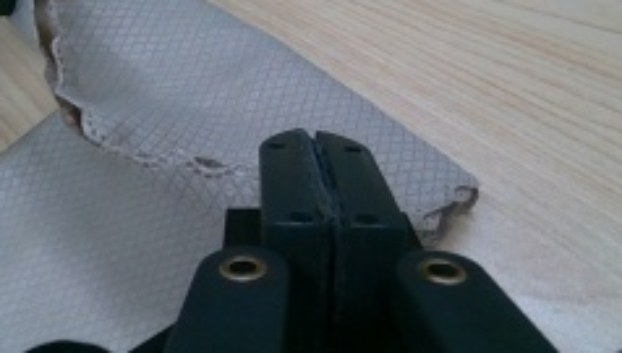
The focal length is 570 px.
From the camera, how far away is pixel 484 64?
19.2 centimetres

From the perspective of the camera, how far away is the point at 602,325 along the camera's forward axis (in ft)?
0.471

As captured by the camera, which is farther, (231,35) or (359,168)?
(231,35)

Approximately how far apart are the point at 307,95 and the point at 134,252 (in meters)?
0.070

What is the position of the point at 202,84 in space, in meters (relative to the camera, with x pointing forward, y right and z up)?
(0.172, -0.034, 0.028)

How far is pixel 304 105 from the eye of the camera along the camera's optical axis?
174 mm

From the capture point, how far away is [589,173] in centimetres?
16.6

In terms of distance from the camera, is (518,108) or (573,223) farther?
(518,108)

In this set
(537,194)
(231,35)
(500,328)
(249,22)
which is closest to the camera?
(500,328)

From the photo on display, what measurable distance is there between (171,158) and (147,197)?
0.108 feet

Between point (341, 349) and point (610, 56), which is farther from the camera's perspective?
point (610, 56)

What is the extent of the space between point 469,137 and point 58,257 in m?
0.128

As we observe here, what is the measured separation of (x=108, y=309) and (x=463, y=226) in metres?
0.101

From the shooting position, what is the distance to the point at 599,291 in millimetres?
148

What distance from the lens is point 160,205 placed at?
0.169 m

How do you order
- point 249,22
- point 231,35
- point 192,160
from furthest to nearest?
point 249,22 → point 231,35 → point 192,160

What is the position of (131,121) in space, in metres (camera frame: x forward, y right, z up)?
(0.150, -0.049, 0.015)

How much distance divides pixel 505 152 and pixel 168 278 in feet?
0.343

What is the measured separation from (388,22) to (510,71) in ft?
0.151

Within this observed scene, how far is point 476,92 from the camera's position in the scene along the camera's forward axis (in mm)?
185

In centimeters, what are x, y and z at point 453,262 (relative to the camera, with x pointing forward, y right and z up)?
(7.6, 1.8, -1.1)

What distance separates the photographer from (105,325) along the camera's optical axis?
152mm

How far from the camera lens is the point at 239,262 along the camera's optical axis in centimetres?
7.3
